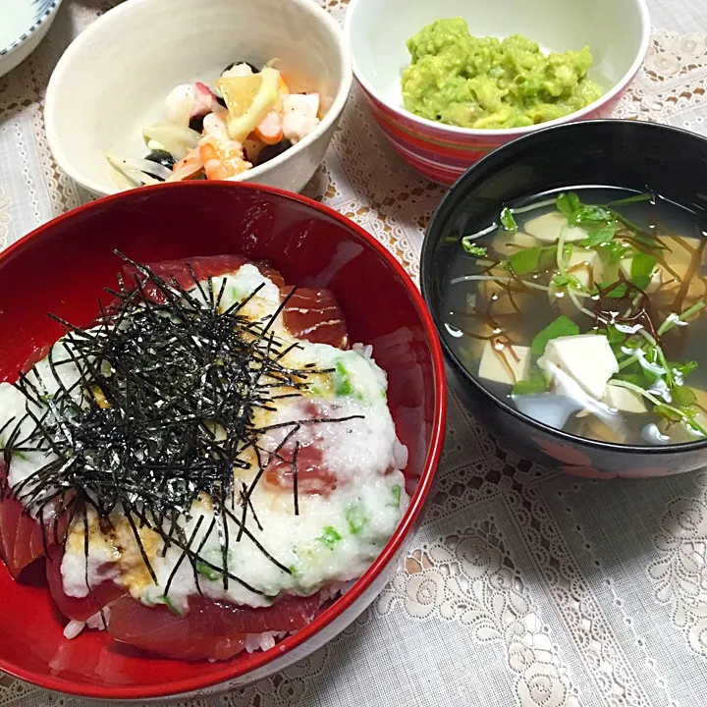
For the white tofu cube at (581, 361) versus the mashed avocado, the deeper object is the mashed avocado.
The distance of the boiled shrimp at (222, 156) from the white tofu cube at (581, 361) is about 15.6 centimeters.
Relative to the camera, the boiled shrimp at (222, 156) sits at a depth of 43.3 centimeters.
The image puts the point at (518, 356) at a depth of 39.2 centimeters.
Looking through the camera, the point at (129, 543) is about 32.9 centimeters away.
